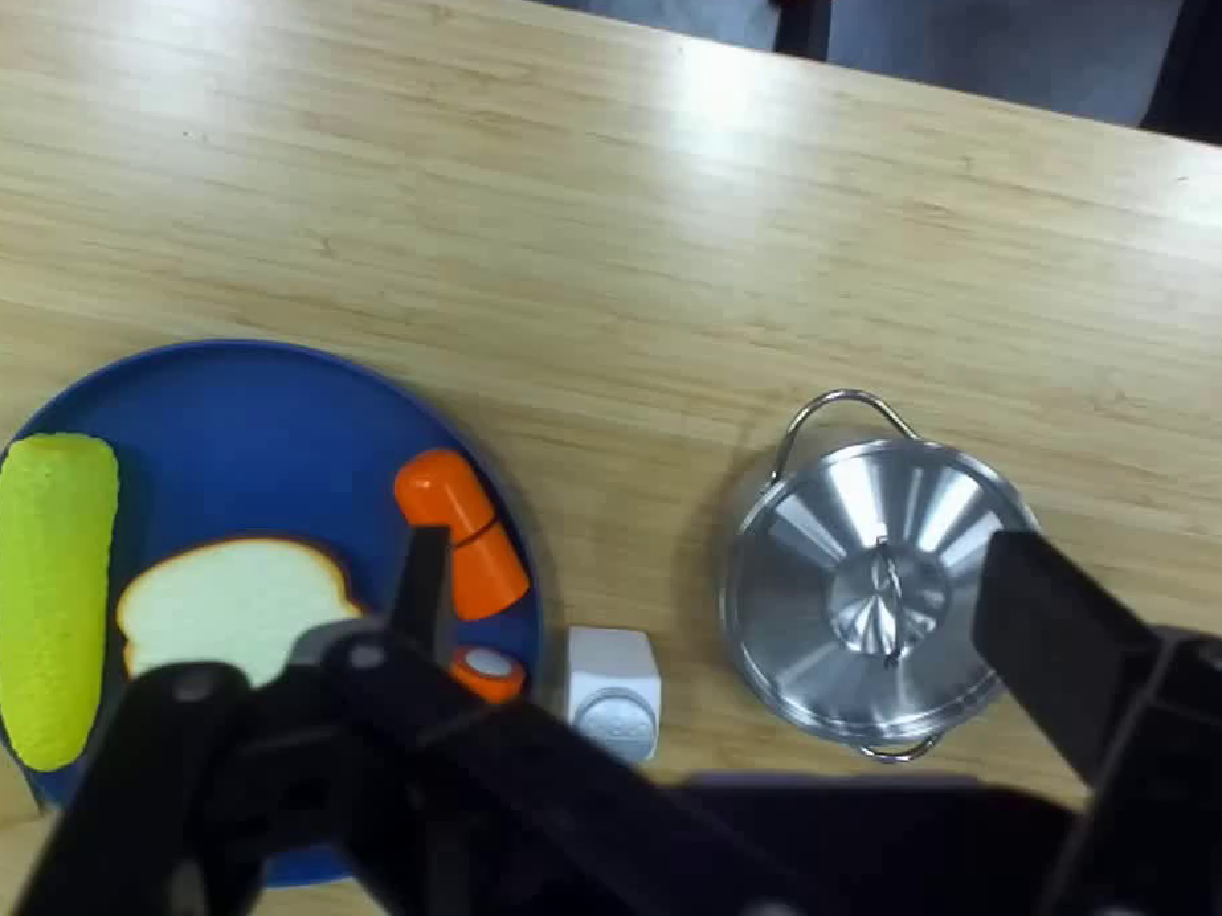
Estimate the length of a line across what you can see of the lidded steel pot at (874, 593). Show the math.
True size ≈ 12.1 cm
Edges: (790, 723), (959, 451)
Size in the image = sqrt((959 - 790)^2 + (723 - 451)^2) = 320 px
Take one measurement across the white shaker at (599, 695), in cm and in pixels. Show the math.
True size ≈ 3.6 cm
Edges: (566, 694), (661, 698)
Size in the image = sqrt((661 - 566)^2 + (698 - 694)^2) = 95 px
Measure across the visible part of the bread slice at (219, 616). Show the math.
True size ≈ 9.4 cm
Edges: (121, 634), (346, 594)
Size in the image = sqrt((346 - 121)^2 + (634 - 594)^2) = 229 px
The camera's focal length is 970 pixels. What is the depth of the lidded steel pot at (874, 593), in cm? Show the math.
Distance from the camera = focal length * true size / size in the image = 970 * 12.1 / 320 = 36.7 cm
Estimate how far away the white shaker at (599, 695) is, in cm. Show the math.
Distance from the camera = focal length * true size / size in the image = 970 * 3.6 / 95 = 36.8 cm
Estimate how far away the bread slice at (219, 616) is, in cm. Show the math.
Distance from the camera = focal length * true size / size in the image = 970 * 9.4 / 229 = 39.8 cm
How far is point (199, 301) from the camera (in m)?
0.390
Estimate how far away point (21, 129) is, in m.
0.373
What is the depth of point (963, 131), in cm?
37.4
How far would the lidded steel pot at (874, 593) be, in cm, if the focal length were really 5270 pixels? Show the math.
Distance from the camera = focal length * true size / size in the image = 5270 * 12.1 / 320 = 199.3 cm
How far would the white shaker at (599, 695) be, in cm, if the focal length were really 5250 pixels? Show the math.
Distance from the camera = focal length * true size / size in the image = 5250 * 3.6 / 95 = 198.9 cm
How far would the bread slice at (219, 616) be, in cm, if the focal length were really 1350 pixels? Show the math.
Distance from the camera = focal length * true size / size in the image = 1350 * 9.4 / 229 = 55.4 cm
